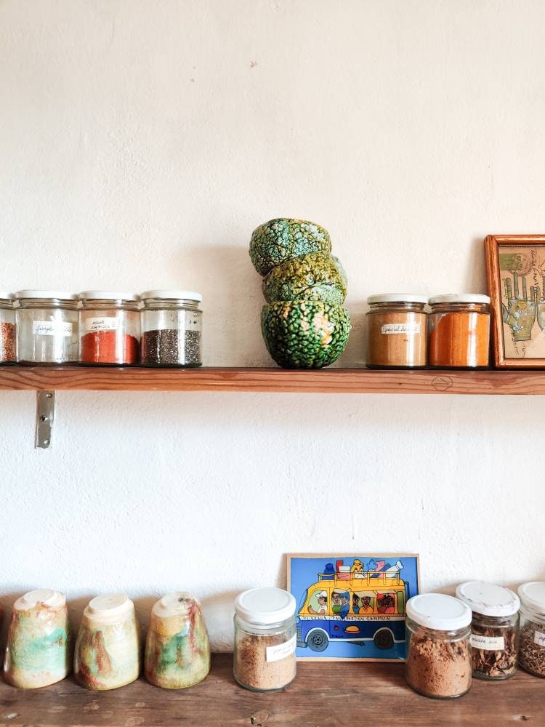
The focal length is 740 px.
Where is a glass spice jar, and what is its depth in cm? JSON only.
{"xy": [264, 639], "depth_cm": 78.0}
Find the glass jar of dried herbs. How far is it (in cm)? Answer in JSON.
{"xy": [492, 628], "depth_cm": 80.0}
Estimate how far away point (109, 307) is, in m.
0.759
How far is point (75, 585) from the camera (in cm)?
86.0
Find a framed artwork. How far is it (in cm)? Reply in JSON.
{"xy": [352, 604], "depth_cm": 84.6}
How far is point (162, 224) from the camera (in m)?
0.842
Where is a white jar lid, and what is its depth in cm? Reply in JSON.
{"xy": [488, 598], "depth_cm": 80.9}
